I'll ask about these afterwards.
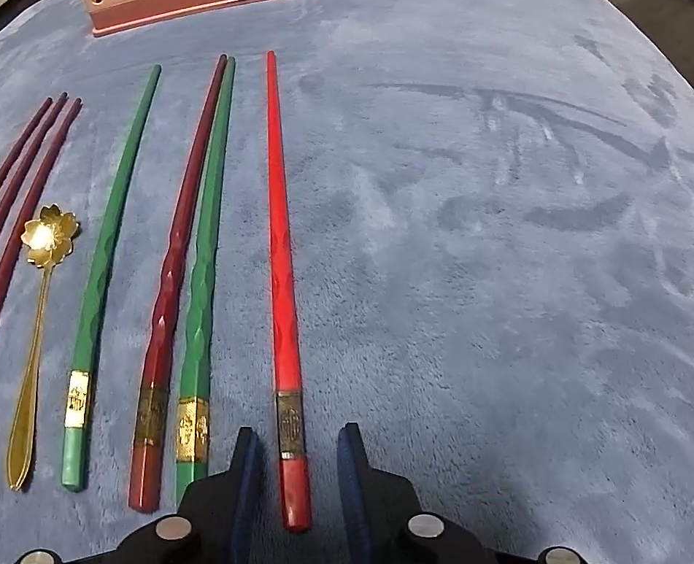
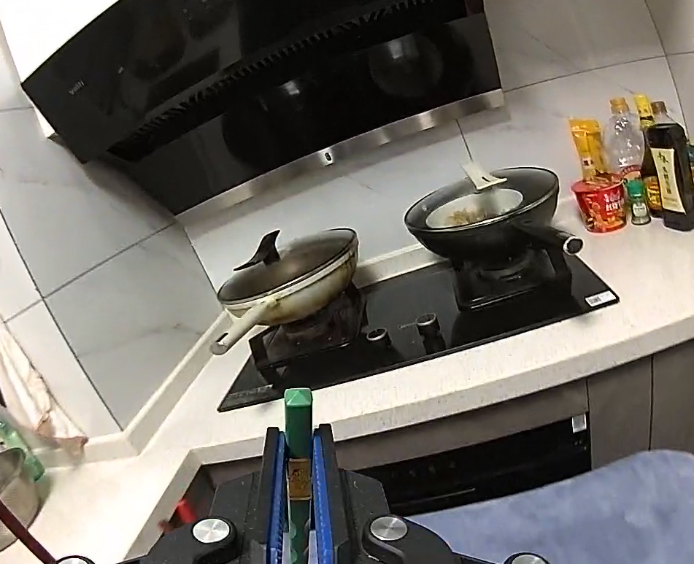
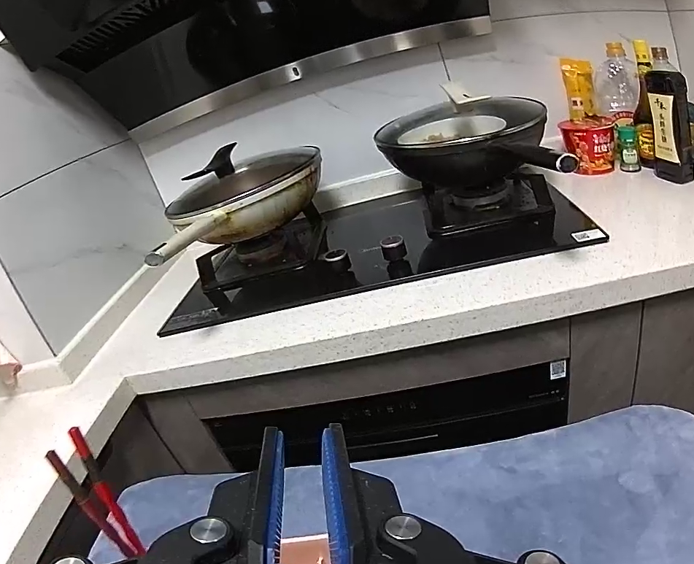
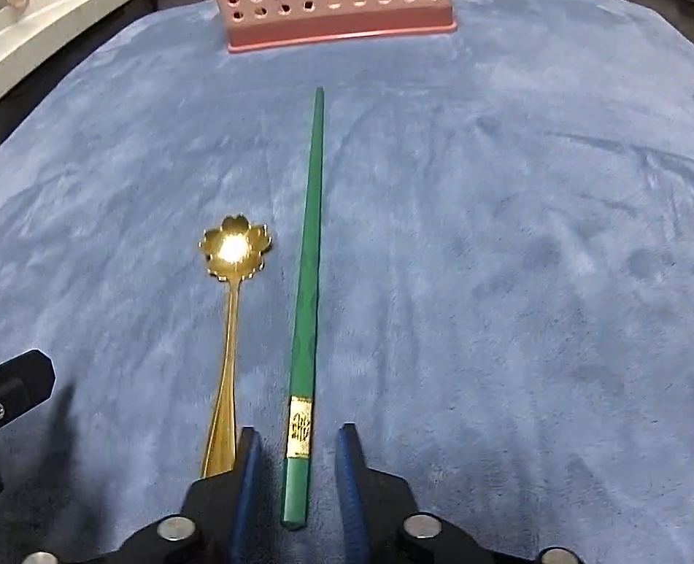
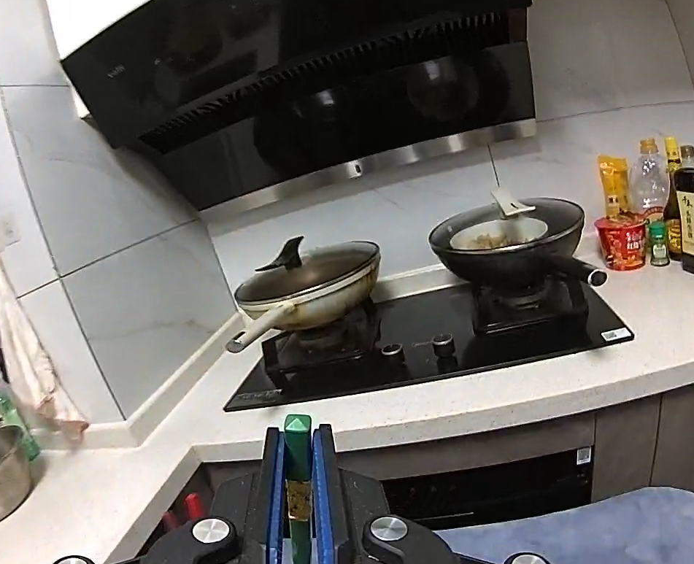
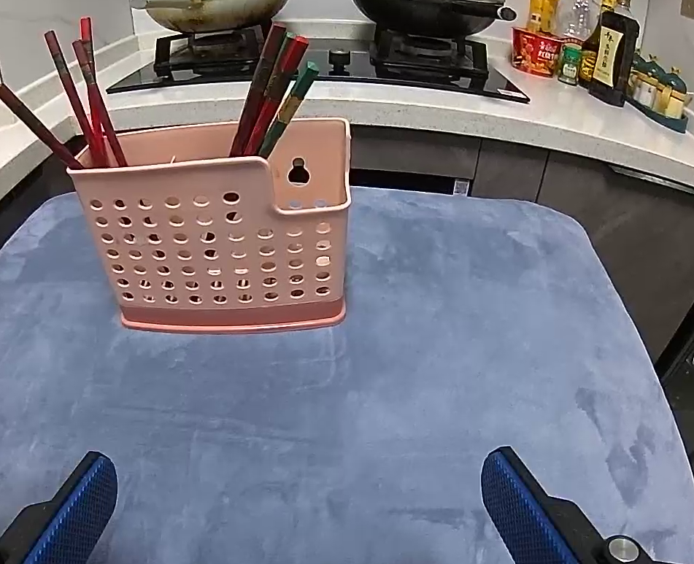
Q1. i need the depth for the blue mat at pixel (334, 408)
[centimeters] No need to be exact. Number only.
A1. 29

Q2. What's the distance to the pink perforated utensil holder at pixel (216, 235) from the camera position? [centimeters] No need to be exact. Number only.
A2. 28

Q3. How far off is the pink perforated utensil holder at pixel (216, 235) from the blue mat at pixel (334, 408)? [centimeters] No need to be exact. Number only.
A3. 14

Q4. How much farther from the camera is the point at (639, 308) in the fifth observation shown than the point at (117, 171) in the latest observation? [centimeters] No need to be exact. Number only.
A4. 48

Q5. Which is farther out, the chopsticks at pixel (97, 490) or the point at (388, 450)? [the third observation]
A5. point at (388, 450)

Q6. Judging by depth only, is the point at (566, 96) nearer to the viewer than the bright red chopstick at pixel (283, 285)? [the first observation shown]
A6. no

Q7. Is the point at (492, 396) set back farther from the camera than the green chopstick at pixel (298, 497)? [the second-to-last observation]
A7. yes

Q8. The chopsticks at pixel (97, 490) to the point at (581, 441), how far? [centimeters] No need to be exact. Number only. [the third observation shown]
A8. 42

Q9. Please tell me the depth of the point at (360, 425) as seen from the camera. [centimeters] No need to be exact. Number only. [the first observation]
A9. 12

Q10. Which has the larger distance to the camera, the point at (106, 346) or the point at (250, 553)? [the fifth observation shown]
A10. point at (106, 346)

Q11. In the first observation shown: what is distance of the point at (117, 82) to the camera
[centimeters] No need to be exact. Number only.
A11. 24

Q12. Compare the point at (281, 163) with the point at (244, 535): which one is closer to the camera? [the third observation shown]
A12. point at (244, 535)

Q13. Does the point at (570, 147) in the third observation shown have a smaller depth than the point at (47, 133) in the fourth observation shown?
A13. no

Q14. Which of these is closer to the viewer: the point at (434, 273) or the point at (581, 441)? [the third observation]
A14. point at (581, 441)

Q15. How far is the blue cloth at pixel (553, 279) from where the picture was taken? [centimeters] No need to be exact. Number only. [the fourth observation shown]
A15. 16

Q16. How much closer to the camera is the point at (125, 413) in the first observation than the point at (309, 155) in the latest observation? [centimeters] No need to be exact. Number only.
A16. 19

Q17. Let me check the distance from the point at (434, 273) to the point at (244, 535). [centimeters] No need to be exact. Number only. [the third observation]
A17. 60

